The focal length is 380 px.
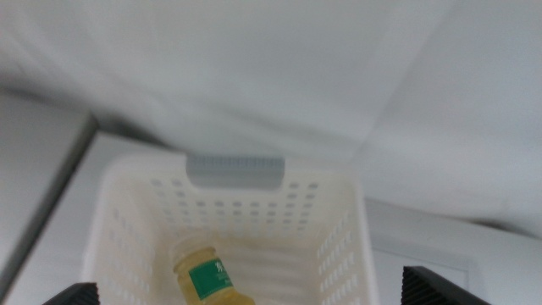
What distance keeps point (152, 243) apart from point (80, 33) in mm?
191

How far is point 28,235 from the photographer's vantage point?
377mm

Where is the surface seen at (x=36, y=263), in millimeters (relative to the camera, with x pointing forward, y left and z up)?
(369, 229, -104)

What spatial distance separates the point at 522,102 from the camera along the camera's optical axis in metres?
0.232

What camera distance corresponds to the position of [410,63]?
0.735 ft

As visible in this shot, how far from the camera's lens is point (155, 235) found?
366mm

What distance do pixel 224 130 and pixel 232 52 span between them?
0.120m

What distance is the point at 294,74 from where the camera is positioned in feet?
0.858

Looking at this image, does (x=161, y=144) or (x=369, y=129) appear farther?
(x=161, y=144)

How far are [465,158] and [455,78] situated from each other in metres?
0.097

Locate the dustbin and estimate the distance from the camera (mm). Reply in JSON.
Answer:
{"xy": [233, 170], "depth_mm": 284}

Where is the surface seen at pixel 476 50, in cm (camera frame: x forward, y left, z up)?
(20.4, -10.6, 5.6)

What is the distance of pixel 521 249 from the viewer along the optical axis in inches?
15.73

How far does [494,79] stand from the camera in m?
0.220

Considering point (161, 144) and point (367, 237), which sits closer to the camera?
point (367, 237)

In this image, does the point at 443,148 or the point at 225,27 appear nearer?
the point at 225,27

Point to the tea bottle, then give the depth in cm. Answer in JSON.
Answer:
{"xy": [207, 275], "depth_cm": 32.6}

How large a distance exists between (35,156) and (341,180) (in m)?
0.332

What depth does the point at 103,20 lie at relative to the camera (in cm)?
26.5
